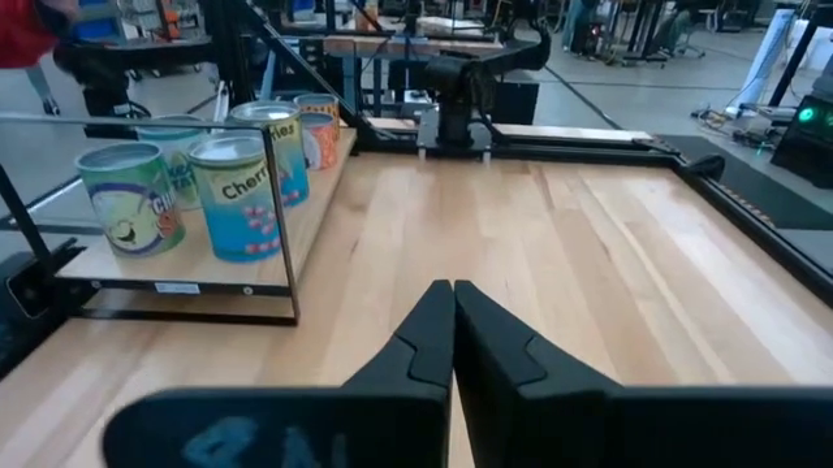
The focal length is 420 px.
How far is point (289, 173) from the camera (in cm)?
44.6
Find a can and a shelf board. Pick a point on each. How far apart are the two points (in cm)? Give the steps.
Can: at (122, 170), depth ≈ 33.6 cm
Shelf board: at (189, 264), depth ≈ 36.9 cm
Gap in the image plane ≈ 8.6 cm
Depth gap = 36.9 - 33.6 = 3.3 cm
Distance = sqrt(gap in the image plane^2 + depth gap^2) = sqrt(8.6^2 + 3.3^2) = 9.2 cm
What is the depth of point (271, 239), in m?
0.376
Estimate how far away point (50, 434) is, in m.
0.279
